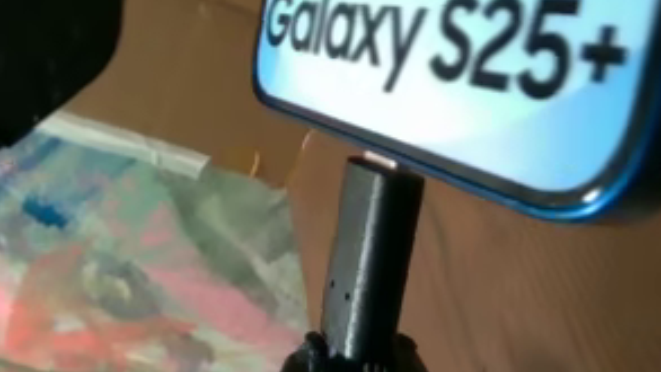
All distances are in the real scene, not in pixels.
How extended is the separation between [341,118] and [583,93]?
0.038 m

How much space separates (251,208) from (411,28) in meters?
0.936

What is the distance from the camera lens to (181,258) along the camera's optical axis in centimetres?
104.8

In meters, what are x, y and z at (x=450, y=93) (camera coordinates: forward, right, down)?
(0.084, 0.014, -0.011)

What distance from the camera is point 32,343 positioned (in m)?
1.104

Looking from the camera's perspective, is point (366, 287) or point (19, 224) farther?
point (19, 224)

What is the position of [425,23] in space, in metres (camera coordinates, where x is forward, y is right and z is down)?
(0.088, 0.012, -0.020)

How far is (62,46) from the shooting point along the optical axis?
0.664 ft

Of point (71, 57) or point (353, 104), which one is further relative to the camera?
point (71, 57)

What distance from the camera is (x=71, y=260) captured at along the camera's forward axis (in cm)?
102.3

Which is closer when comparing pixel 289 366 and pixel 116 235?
pixel 289 366

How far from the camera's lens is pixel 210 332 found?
113.8cm

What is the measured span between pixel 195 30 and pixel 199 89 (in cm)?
7.7

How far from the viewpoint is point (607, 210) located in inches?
2.67

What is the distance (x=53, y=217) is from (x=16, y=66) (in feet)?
2.724

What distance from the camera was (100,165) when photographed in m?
0.941

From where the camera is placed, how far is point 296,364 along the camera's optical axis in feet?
0.304
